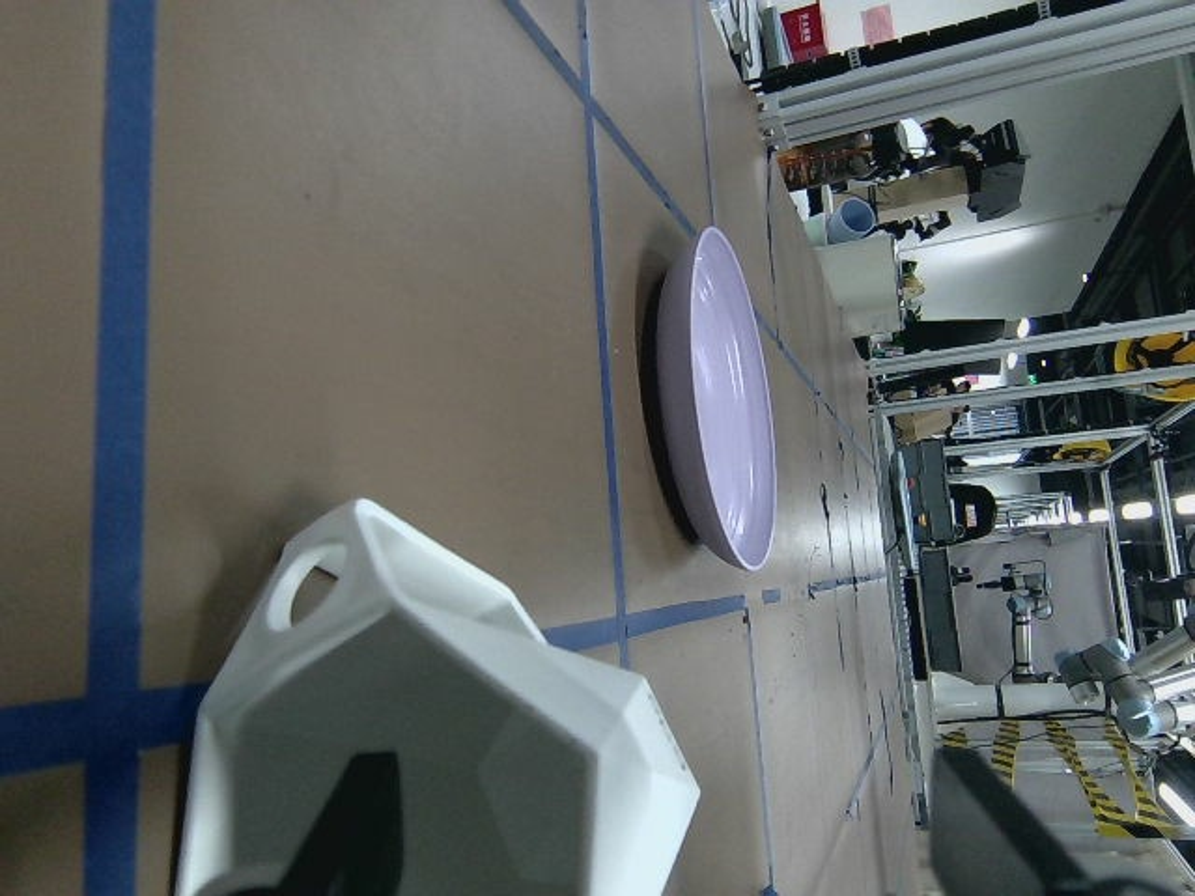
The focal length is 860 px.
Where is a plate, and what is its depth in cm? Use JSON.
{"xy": [716, 402], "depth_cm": 54.2}
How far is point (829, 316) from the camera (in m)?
1.345
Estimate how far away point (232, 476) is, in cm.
17.2
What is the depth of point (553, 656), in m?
0.173
